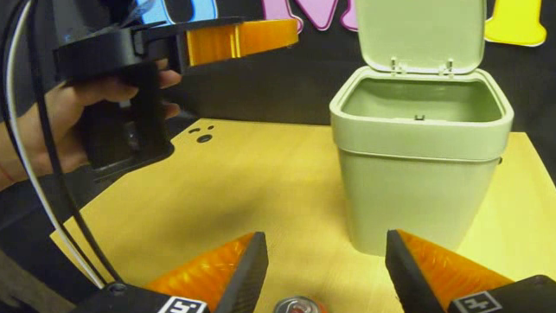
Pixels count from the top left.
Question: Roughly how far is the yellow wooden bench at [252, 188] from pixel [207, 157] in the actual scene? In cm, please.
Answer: roughly 22.8 cm

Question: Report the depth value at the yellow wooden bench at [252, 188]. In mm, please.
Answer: Somewhere near 617 mm.

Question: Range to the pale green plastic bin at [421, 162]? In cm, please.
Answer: Around 24.9 cm.

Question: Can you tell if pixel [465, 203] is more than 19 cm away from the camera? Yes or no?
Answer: Yes

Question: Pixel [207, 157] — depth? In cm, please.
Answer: Roughly 77.6 cm.

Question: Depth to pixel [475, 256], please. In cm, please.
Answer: Close to 32.8 cm.

